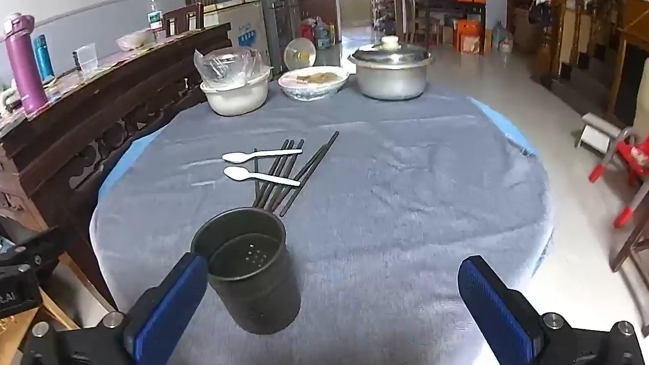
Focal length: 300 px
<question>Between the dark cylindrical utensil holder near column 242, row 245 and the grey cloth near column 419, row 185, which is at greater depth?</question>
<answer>The grey cloth is deeper.</answer>
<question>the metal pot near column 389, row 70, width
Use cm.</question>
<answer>Something like 19 cm.</answer>
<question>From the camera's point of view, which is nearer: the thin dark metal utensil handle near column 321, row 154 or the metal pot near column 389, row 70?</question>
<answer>the thin dark metal utensil handle</answer>
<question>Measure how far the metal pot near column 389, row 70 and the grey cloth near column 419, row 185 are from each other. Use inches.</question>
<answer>About 13 in.</answer>
